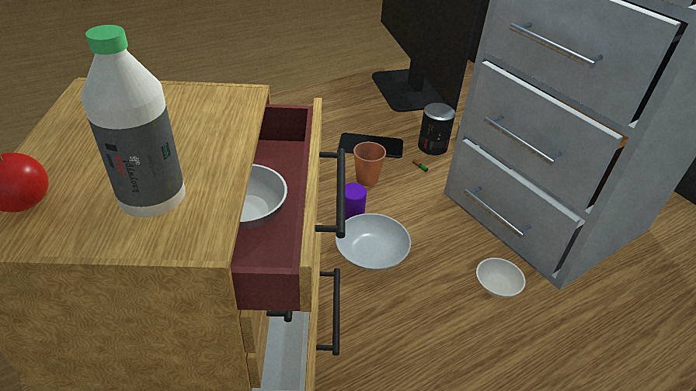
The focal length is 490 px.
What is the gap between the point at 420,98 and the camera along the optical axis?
1.384 metres

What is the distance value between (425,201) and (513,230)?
23.3cm

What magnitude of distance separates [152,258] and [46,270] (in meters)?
0.099

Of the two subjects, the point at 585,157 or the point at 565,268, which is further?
the point at 565,268

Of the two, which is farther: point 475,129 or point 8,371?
point 8,371

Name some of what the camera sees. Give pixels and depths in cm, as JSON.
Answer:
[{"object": "can", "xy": [436, 129], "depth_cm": 114.7}, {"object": "cylinder", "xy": [355, 199], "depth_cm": 97.8}, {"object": "monitor", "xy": [429, 50], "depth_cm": 125.3}, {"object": "bottle", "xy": [131, 126], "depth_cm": 43.7}]

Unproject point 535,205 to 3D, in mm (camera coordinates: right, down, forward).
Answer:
(333, 19, 873)

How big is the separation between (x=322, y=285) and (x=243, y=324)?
35.3cm

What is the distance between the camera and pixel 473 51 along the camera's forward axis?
5.301 ft

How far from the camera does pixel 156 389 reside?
0.620m

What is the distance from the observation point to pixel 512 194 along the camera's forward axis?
2.985ft

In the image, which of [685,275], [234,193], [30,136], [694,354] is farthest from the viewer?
[685,275]

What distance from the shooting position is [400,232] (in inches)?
38.13

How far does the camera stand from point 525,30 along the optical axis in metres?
0.726

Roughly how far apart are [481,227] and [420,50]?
0.539 m

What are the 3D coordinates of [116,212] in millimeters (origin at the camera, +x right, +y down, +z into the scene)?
(-241, 17, 511)

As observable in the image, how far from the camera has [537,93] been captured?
0.787 m

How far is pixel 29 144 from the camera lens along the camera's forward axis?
589 mm
